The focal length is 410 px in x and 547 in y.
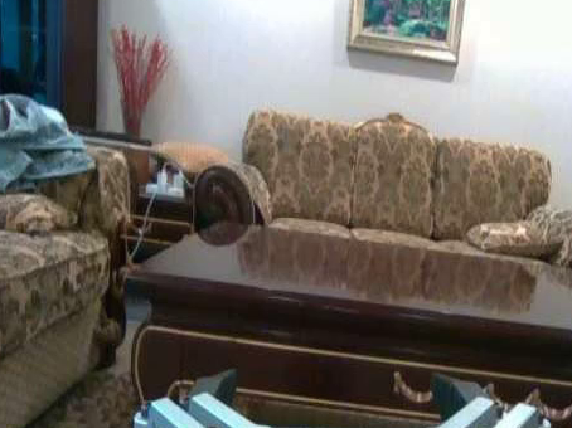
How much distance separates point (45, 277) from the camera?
47.86 inches

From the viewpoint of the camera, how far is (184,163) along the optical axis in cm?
252.6

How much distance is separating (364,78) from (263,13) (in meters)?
0.805

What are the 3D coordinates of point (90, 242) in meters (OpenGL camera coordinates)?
(-0.688, -0.077, -1.482)

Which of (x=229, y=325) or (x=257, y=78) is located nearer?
(x=229, y=325)

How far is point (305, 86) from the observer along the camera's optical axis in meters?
3.016

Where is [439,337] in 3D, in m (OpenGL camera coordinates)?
(0.355, -0.215, -0.913)

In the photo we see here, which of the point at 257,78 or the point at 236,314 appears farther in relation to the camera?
the point at 257,78

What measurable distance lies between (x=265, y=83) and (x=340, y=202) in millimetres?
902

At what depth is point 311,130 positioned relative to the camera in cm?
274.0

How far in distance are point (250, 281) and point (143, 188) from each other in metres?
1.612

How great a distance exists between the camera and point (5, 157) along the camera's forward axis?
1.483 meters

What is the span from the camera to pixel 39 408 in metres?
1.326

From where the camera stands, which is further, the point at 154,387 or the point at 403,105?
the point at 403,105

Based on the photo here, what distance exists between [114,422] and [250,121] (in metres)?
1.720

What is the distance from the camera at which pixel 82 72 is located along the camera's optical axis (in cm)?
295.1

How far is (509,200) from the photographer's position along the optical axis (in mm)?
2578

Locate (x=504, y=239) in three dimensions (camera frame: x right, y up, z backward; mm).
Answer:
(1212, -105, -2176)

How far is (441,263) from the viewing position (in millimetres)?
1411

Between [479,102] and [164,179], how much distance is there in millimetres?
2213

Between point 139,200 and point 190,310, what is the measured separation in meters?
1.445
